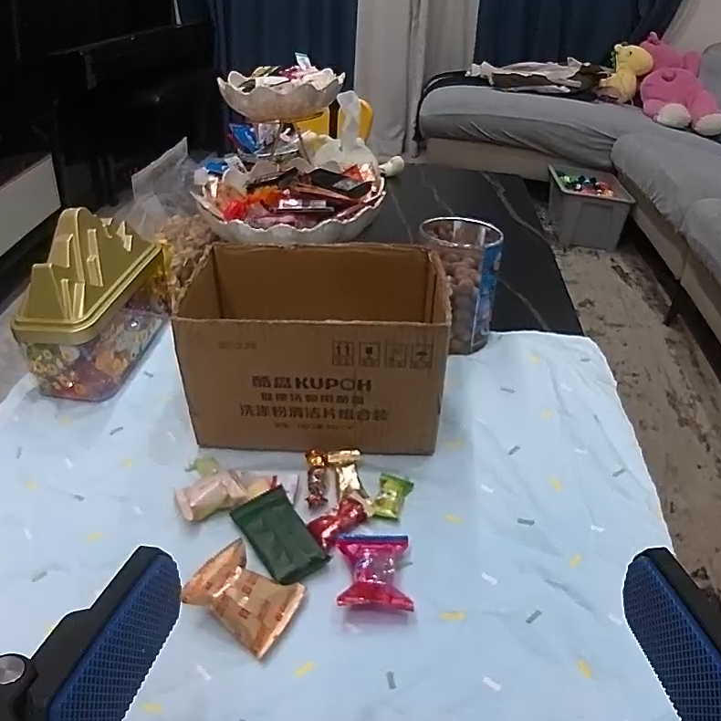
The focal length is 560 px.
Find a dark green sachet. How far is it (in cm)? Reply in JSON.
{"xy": [276, 535], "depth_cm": 44.3}
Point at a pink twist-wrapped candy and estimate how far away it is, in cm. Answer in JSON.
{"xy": [375, 571], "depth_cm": 40.6}
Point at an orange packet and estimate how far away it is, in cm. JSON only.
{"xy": [245, 596], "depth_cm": 37.2}
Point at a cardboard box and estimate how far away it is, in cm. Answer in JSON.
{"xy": [311, 357], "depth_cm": 45.6}
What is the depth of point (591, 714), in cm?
33.6
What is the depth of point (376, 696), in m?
0.349
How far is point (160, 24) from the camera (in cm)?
226.7
